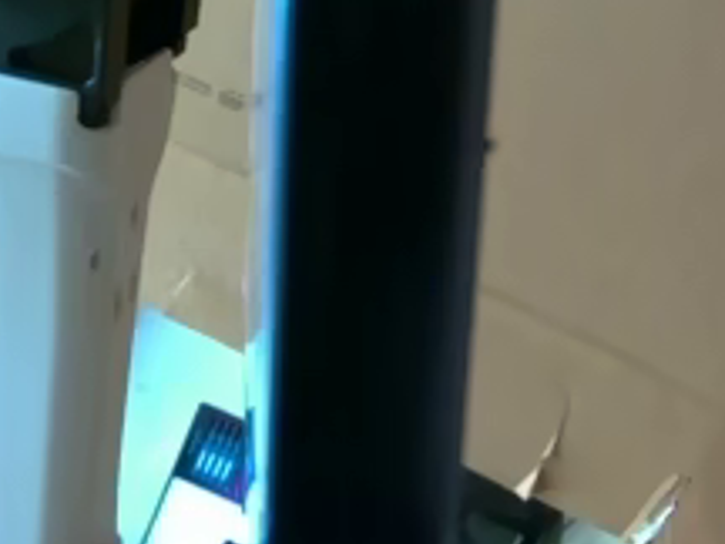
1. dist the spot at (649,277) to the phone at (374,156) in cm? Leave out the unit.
82.1
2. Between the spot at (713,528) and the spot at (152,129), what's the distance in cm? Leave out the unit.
67.5
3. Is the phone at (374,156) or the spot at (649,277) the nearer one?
phone at (374,156)
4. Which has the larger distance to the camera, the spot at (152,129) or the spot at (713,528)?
spot at (713,528)
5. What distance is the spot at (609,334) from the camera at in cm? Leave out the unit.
86.1
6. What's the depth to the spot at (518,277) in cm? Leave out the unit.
85.3
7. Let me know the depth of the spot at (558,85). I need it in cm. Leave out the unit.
80.4
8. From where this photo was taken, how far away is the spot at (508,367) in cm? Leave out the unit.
87.7
